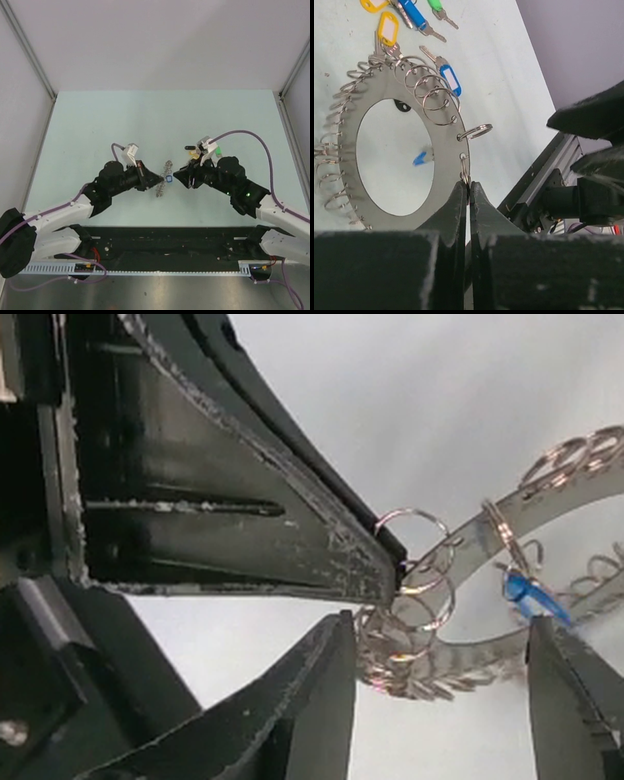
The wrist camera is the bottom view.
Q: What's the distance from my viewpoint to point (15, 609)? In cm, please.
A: Roughly 50.4 centimetres.
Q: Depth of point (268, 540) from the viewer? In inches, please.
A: Roughly 8.3 inches from the viewpoint.
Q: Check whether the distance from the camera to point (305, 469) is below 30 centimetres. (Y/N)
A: Y.
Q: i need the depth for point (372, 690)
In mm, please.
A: About 366 millimetres.
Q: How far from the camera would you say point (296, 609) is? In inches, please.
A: Approximately 16.0 inches.
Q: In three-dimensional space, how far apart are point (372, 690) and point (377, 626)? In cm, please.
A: ~15.4 centimetres
